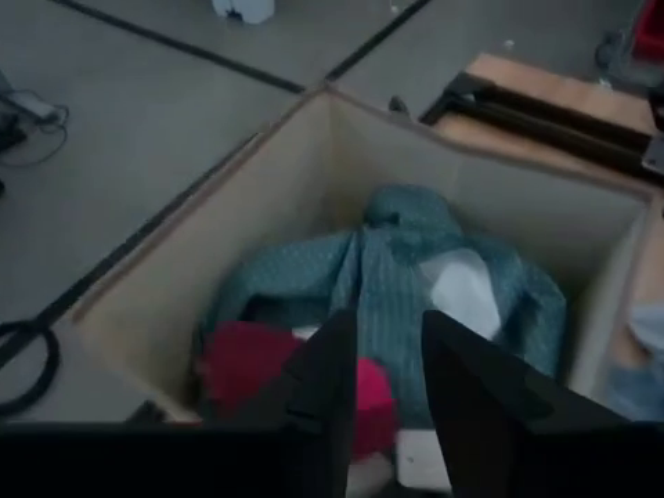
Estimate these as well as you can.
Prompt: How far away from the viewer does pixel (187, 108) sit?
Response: 2017 millimetres.

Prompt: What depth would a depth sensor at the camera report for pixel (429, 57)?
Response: 2184 millimetres.

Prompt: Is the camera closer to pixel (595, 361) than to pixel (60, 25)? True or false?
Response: True.

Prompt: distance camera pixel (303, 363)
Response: 77 millimetres.

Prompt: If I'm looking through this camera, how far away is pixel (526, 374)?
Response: 71 millimetres.

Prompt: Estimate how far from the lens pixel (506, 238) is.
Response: 376 millimetres.

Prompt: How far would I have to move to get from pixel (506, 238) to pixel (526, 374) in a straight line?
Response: 328 millimetres.

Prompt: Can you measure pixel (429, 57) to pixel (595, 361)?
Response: 2201 millimetres.

